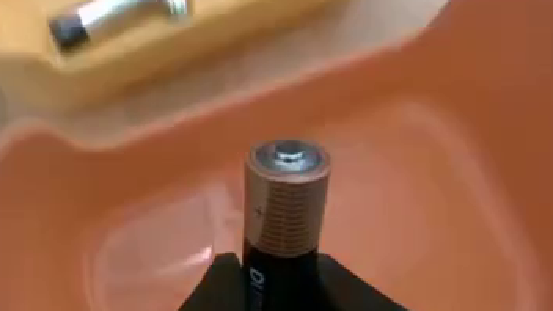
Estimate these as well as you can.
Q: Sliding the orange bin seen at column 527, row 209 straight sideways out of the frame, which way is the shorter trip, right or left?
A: right
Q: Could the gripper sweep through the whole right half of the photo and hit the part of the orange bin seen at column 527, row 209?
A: yes
